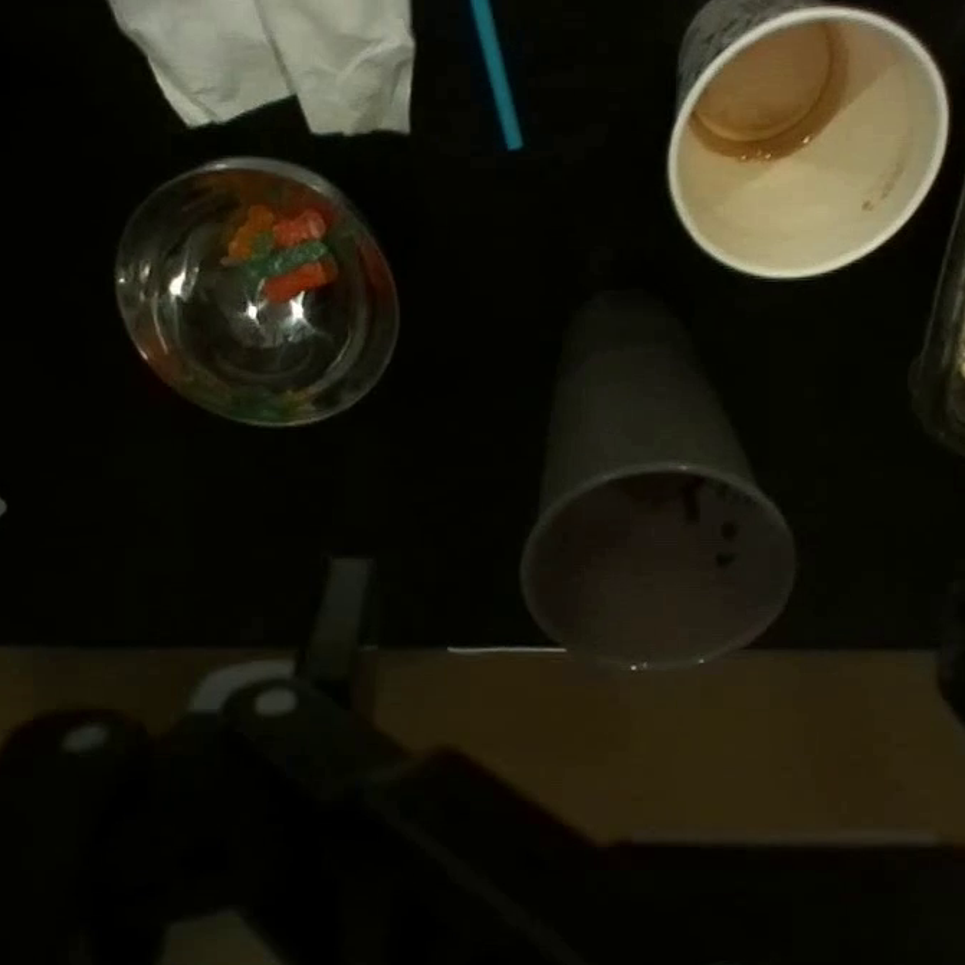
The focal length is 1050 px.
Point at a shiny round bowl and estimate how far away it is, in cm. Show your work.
Position in the image: (252, 269)
Edge pixels: (193, 169), (318, 420)
Span in the image = √((318 − 193)² + (420 − 169)²) = 280 px
Actual span ≈ 12.1 cm
Distance = focal length × actual span / span in the image = 1050 × 12.1 / 280 = 45.4 cm
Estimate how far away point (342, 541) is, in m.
0.599
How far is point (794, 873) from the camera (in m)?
0.092
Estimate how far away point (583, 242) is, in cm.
48.8
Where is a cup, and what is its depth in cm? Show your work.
Position in the image: (655, 571)
Edge pixels: (637, 668), (698, 366)
Span in the image = √((698 − 637)² + (668 − 366)²) = 308 px
Actual span ≈ 12.5 cm
Distance = focal length × actual span / span in the image = 1050 × 12.5 / 308 = 42.6 cm
